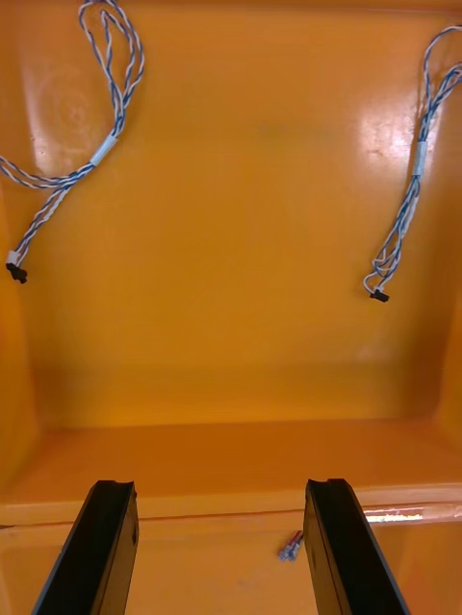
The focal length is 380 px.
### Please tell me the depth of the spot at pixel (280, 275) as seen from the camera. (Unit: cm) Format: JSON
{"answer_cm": 25.5}

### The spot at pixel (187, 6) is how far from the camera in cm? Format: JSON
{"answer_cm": 20.6}

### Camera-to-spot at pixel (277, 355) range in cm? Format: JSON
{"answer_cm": 27.2}

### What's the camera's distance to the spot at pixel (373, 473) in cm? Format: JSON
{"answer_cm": 24.4}

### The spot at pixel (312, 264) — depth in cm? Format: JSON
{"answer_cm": 25.4}

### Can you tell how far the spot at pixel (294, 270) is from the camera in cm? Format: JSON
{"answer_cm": 25.4}

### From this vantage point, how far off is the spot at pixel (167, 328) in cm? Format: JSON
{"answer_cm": 26.0}

